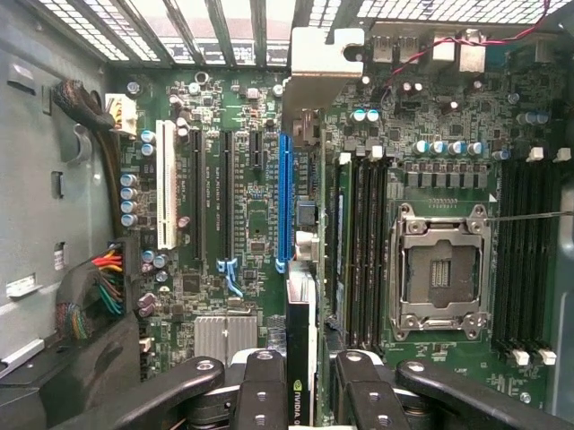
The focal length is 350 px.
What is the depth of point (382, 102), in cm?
24.8
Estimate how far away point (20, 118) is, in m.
0.159
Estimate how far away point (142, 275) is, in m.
0.246
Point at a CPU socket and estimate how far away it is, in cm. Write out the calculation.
Position in the image: (439, 259)
Edges: (439, 218), (439, 330)
Size in pixels = 330 − 218 = 112 px
Actual size ≈ 8.3 cm
Distance from the camera = focal length × actual size ÷ size in pixels = 350 × 8.3 ÷ 112 = 25.9 cm
